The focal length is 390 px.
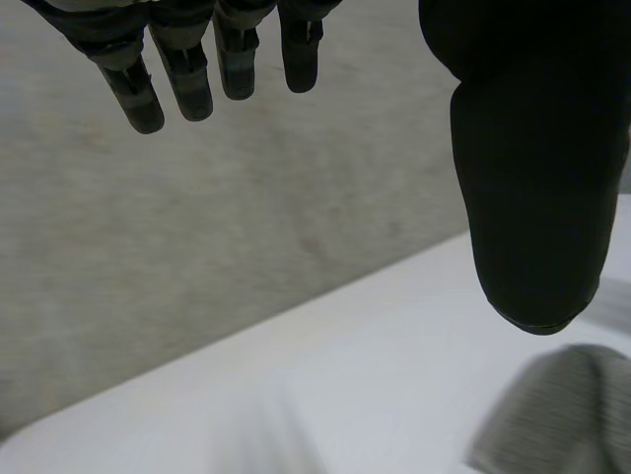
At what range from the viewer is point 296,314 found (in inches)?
28.33

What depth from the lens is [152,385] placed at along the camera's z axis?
2.060ft

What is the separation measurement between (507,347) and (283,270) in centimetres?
41.5

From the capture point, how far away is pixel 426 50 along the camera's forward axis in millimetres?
769

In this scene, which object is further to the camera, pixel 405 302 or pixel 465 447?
pixel 405 302

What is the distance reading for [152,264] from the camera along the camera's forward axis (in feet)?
2.17

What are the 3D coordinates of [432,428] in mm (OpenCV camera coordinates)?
(110, 179, 366)

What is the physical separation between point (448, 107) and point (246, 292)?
55.7 centimetres

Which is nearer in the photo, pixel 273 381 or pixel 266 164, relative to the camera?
pixel 273 381

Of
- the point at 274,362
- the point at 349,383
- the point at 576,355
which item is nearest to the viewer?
the point at 576,355

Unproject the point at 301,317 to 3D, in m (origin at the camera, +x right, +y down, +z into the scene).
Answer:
(-0.028, 0.140, 0.704)

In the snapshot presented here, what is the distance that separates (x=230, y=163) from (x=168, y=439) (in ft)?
1.42

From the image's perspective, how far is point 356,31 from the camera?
28.19 inches

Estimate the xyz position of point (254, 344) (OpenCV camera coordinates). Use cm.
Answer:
(-10.5, 17.6, 65.8)

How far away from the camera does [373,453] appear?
359 mm

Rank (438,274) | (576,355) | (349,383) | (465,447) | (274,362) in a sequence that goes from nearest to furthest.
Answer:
(465,447) < (576,355) < (349,383) < (274,362) < (438,274)

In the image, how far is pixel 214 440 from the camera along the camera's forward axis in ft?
1.47

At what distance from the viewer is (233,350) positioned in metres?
0.66

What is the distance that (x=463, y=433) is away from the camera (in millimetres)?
348

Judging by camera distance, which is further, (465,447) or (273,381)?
(273,381)

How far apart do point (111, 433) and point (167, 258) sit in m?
0.27

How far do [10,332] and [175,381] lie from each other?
272mm

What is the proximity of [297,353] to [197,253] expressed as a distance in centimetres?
25.2
